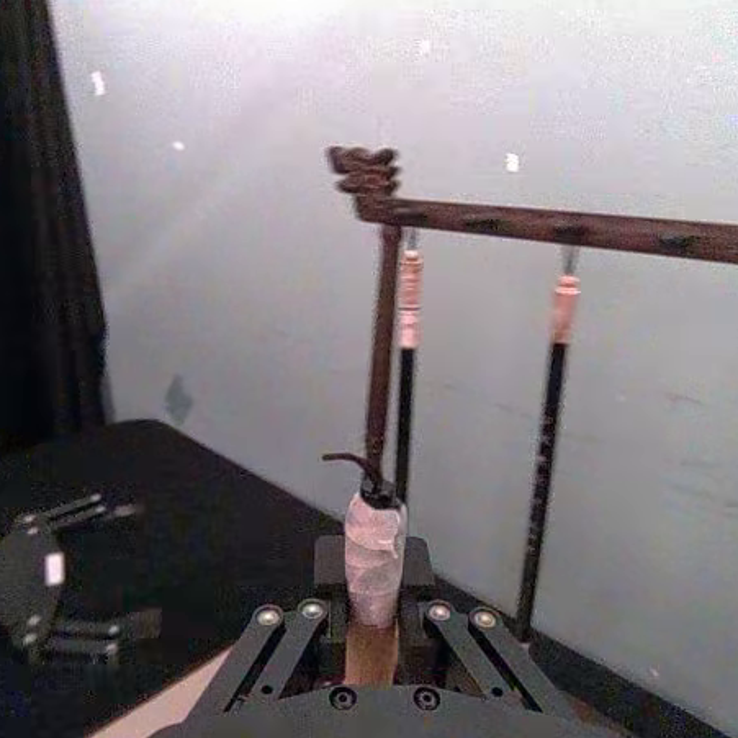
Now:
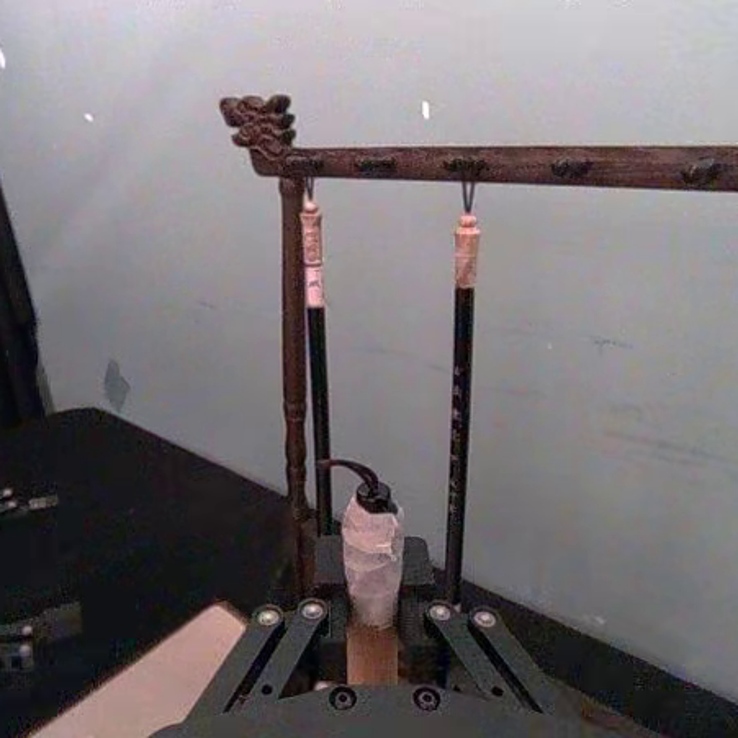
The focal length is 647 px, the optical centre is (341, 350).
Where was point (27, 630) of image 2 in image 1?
[113, 630]
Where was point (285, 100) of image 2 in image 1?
[391, 154]
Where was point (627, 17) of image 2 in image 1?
[721, 90]
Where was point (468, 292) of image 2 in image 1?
[560, 346]
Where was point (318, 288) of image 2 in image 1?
[413, 331]
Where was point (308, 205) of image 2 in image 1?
[409, 253]
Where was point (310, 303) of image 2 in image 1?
[403, 344]
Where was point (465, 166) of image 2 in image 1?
[569, 230]
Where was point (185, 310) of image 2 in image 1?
[256, 333]
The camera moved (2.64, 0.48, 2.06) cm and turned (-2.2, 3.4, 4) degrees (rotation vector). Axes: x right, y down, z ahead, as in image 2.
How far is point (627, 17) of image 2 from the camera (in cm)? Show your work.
Match in image 1: (721, 90)
Lens distortion: small
Corrected for the turn = (721, 90) rotated by (2.2, -3.4, -4) degrees = (658, 45)
Disparity in x = 658 − 627 = 31 px
Pixels from centre = 658 − 341 = 317 px
Depth = (focal length × move right − pixels from centre × move ahead) ÷ disparity = (647 × 2.64 − 317 × 2.06) ÷ 31 = (1708.08 − 653.02) ÷ 31 = 1055.06 ÷ 31 = 34.0 cm
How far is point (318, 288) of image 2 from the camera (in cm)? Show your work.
Match in image 1: (413, 331)
Lens distortion: small
Corrected for the turn = (413, 331) rotated by (2.2, -3.4, -4) degrees = (372, 303)
Disparity in x = 372 − 318 = 54 px
Pixels from centre = 372 − 341 = 31 px
Depth = (focal length × move right − pixels from centre × move ahead) ÷ disparity = (647 × 2.64 − 31 × 2.06) ÷ 54 = (1708.08 − 63.86) ÷ 54 = 1644.22 ÷ 54 = 30.4 cm
